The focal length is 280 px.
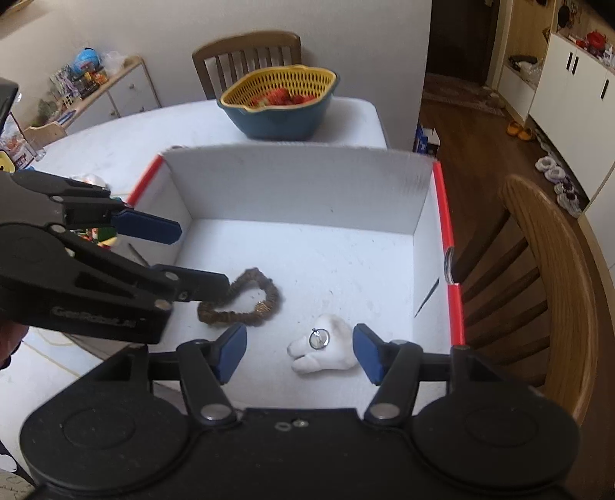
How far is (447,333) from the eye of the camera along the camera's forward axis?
15.6 centimetres

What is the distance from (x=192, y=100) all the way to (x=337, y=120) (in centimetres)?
112.4

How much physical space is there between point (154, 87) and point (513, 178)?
60.54 inches

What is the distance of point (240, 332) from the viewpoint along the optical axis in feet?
0.395

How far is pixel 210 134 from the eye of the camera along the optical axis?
47.3 centimetres

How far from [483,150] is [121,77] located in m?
2.157

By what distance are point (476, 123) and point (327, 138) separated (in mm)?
2097

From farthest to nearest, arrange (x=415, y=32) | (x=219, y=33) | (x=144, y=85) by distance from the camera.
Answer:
(x=144, y=85) > (x=219, y=33) > (x=415, y=32)

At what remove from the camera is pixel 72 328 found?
7.8 centimetres

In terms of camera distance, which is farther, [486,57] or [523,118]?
[486,57]

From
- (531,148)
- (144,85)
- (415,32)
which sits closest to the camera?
(415,32)

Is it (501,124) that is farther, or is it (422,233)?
(501,124)

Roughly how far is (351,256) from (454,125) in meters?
2.065

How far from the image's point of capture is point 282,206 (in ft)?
1.029

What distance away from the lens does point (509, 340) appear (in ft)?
2.867

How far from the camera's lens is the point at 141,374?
6.9 centimetres

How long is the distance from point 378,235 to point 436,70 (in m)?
2.822

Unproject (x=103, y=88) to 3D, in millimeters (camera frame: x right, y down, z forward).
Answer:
(-835, -735, 822)

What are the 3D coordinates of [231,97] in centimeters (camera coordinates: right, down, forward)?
(-11.6, -27.7, 41.4)

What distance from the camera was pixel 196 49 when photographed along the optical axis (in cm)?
96.1

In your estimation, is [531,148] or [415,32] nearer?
[415,32]

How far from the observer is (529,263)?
1.041 metres

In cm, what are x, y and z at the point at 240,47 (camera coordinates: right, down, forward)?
(-24.7, -87.4, 90.9)
